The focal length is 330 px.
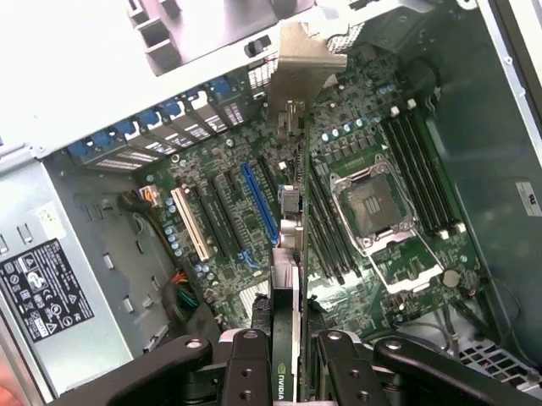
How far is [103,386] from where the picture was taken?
0.077 meters

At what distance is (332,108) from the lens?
1.230ft

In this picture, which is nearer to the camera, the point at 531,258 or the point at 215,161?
the point at 531,258

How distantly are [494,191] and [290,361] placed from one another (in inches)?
11.08

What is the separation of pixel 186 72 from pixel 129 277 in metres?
0.177

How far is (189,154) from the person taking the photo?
15.02 inches

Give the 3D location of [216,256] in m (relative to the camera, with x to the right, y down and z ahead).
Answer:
(-0.062, 0.058, 0.385)

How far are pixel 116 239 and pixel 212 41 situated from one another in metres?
0.252

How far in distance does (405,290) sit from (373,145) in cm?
16.1

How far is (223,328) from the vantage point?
388 millimetres

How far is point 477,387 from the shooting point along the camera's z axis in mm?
78

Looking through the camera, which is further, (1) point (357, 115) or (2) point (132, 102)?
(1) point (357, 115)

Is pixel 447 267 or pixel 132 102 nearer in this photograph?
pixel 132 102

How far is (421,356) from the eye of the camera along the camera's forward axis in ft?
0.302

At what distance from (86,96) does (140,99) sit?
8.51 inches

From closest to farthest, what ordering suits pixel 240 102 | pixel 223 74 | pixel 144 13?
pixel 223 74, pixel 240 102, pixel 144 13

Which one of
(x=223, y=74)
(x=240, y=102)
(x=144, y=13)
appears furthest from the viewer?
(x=144, y=13)

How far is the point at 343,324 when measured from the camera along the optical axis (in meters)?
0.386

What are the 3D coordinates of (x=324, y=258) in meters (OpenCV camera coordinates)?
(0.062, 0.059, 0.381)

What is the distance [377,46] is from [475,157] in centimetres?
15.2

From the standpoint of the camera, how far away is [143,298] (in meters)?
0.296

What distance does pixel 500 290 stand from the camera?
1.213 ft

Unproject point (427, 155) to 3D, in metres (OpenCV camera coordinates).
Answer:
(0.177, -0.058, 0.374)
